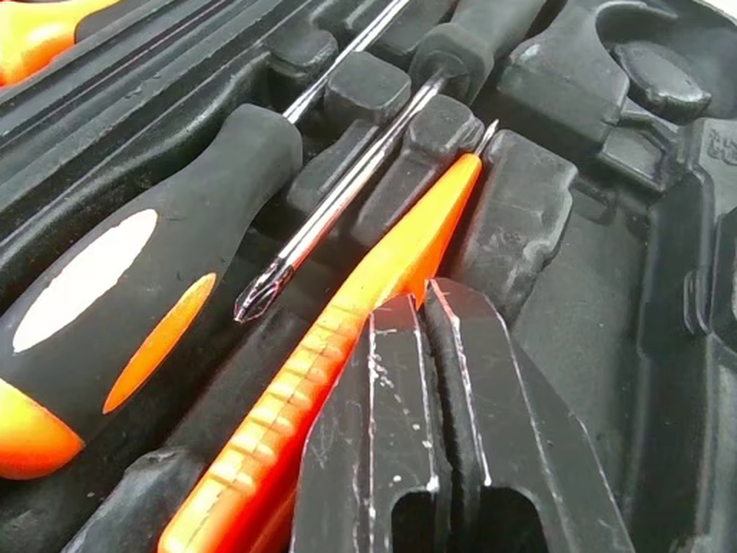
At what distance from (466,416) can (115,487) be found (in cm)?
5.3

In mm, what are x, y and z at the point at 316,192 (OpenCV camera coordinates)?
(-11, -18, 119)

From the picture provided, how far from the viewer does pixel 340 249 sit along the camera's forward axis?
11.9 cm

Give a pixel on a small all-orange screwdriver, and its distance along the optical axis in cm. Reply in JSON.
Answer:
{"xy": [316, 366], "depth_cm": 8.4}

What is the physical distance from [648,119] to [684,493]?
0.105 metres

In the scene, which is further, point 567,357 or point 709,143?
point 709,143

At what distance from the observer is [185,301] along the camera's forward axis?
93mm

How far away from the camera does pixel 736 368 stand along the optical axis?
106 millimetres

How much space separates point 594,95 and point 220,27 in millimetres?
98

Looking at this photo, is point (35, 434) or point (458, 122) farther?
point (458, 122)

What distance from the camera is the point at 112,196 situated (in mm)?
103

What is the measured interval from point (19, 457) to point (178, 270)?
0.115ft

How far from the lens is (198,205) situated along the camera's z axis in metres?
0.100

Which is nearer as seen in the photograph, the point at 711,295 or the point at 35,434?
the point at 35,434

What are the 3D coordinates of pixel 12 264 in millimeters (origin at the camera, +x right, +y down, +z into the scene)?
(-56, -2, 88)

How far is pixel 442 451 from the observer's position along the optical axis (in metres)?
0.060

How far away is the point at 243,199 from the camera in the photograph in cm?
10.6

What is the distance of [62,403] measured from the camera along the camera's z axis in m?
0.079
